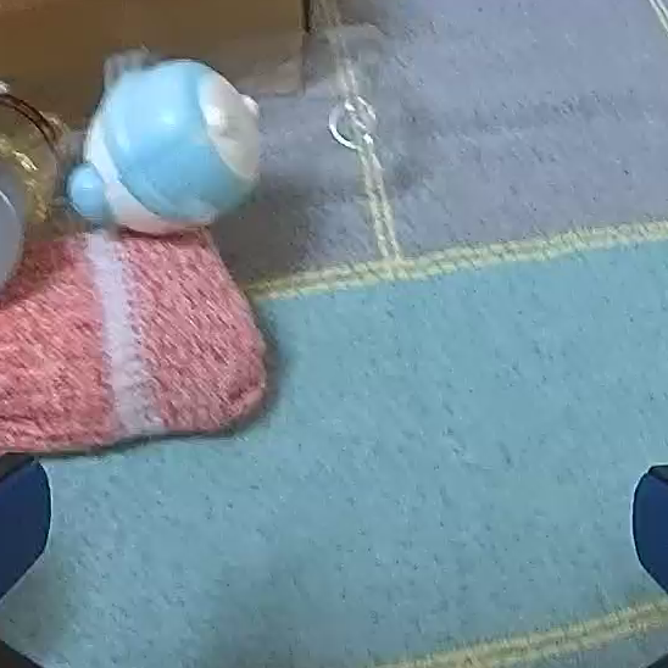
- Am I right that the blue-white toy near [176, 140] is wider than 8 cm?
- no
